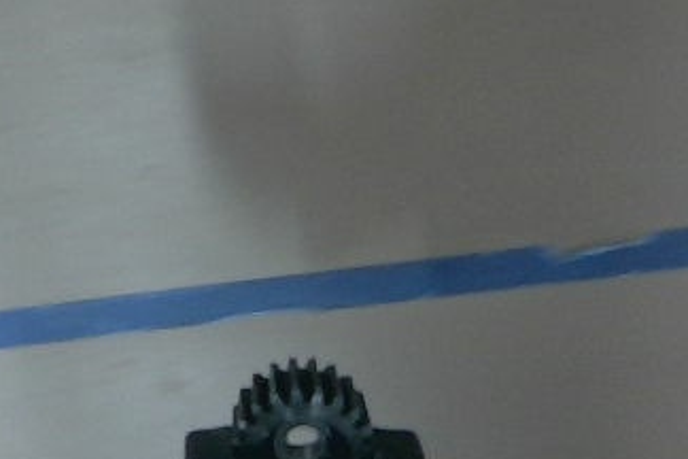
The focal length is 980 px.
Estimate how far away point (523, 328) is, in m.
0.234
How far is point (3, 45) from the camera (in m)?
0.228
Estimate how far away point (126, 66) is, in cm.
22.7
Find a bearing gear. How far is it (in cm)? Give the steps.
Position in the image: (300, 421)
Opposite edges: (234, 437), (372, 437)
Size in pixels = 372 − 234 = 138 px
Real size ≈ 2.2 cm
Distance from the camera = focal length × real size ÷ size in pixels = 980 × 2.2 ÷ 138 = 15.6 cm
